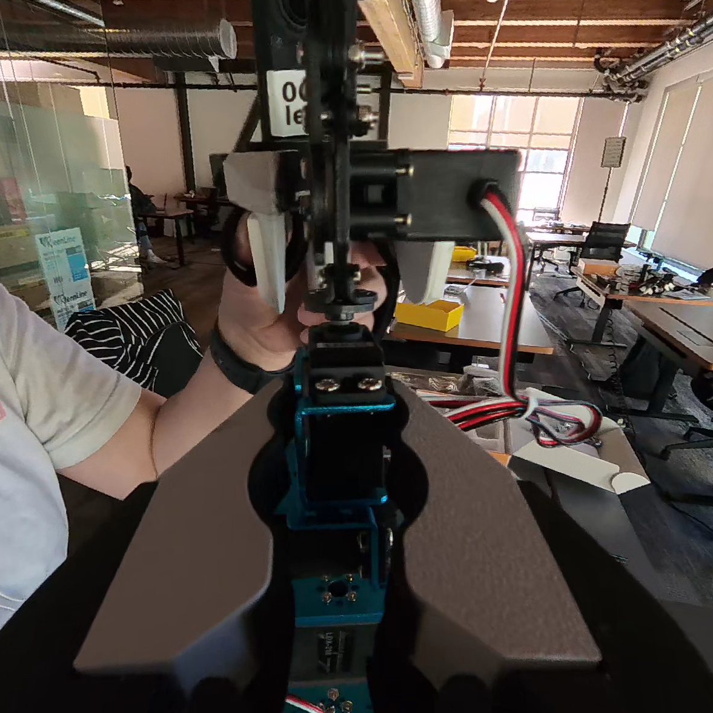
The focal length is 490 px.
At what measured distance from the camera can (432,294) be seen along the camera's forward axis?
21.3 cm

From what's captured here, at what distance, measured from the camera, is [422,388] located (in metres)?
1.86

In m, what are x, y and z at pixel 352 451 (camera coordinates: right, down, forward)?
(-0.001, 0.025, 0.122)

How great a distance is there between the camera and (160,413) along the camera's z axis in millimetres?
448

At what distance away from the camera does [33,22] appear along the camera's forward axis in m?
4.25

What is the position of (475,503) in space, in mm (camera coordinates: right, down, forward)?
(22, 27, 86)

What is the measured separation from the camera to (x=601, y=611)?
0.07 metres

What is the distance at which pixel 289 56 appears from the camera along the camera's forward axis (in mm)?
254

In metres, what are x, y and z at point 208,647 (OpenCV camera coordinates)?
(-0.020, 0.039, 0.060)

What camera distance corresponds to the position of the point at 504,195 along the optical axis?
0.12 m

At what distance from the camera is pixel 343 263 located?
131 mm

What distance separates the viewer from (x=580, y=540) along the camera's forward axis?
0.255 ft
